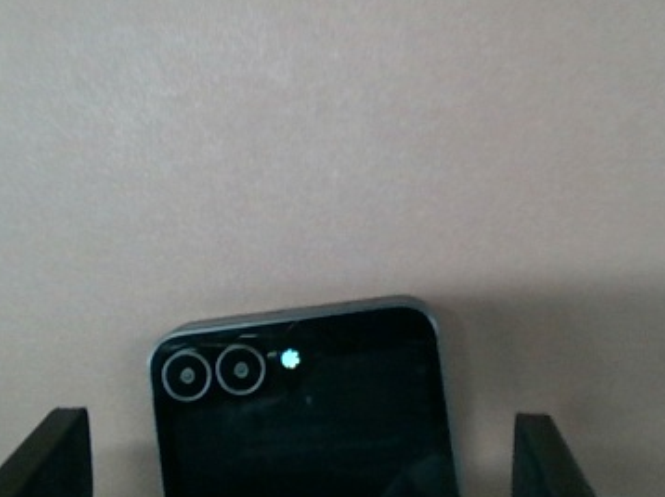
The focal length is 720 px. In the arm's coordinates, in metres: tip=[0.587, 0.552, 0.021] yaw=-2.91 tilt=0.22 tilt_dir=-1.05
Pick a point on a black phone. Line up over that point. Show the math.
Black phone: pixel (311, 473)
Spot straight below the gripper: (315, 415)
Gap right in the picture ≈ -0.001 m
Gap up in the picture ≈ -0.014 m
Picture right, in the arm's axes = (cos(yaw), sin(yaw)) = (cos(-2.91), sin(-2.91)) = (-0.973, -0.230)
Picture up, in the arm's axes = (-sin(yaw), cos(yaw)) = (0.230, -0.973)
Move = gap right × picture right + gap up × picture up = -0.001 × (-0.973, -0.230) + (-0.014) × (0.230, -0.973) = (-0.002, 0.014) m
New position = tip + move = (0.587, 0.552) + (-0.002, 0.014) = (0.585, 0.566) m
Distance to move = √((-0.002)² + 0.014²) = 0.014 m
Lined up to begin with (within 0.02 m)? 0.014 < 0.02, so yes
